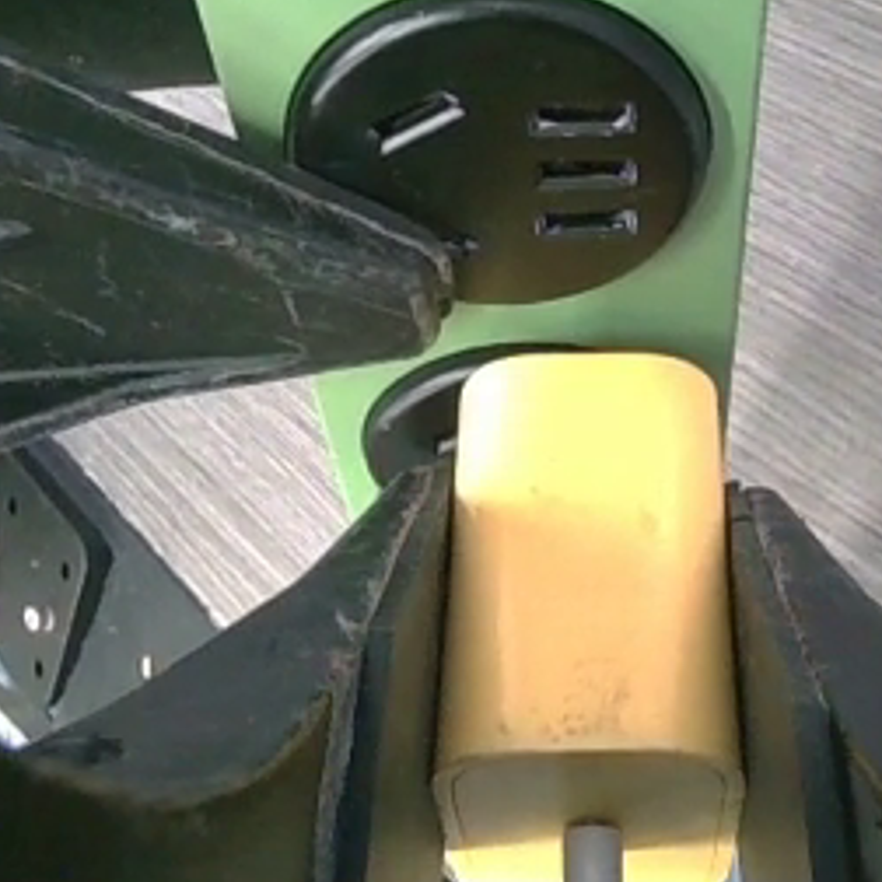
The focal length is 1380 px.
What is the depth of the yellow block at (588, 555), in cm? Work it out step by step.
Actual size: about 4.3 cm
Opposite edges: (588, 355), (588, 817)
Size in pixels = 817 - 355 = 462 px
Distance = focal length * actual size / size in pixels = 1380 * 4.3 / 462 = 12.8 cm
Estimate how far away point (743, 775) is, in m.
0.097
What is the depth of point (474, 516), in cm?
12.8
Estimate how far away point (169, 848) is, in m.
0.048
